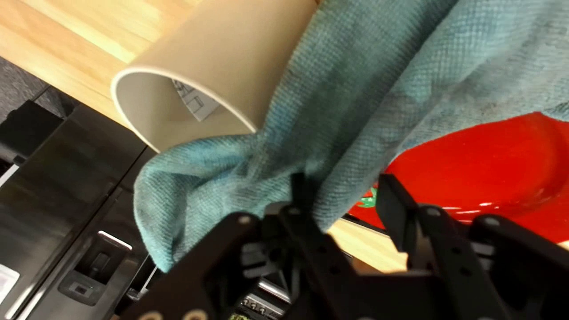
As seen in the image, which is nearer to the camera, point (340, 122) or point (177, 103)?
point (340, 122)

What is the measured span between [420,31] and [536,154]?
16.8 centimetres

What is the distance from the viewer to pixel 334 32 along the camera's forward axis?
0.14 m

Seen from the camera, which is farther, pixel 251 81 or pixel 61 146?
pixel 61 146

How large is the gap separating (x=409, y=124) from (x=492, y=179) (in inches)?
7.49

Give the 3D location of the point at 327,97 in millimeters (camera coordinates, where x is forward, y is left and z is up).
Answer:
(152, -20, 30)

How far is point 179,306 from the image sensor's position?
3.12 inches

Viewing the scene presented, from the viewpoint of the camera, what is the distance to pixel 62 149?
211.3cm

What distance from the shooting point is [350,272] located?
0.281 feet

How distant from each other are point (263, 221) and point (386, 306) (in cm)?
5.6

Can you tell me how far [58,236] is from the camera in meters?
2.03

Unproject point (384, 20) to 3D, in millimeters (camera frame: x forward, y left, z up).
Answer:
(141, -43, 61)

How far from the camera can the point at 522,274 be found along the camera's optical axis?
10.6 cm

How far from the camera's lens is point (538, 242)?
107mm

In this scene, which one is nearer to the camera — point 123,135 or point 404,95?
point 404,95

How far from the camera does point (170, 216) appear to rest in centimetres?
17.6

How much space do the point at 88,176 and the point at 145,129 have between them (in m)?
2.30
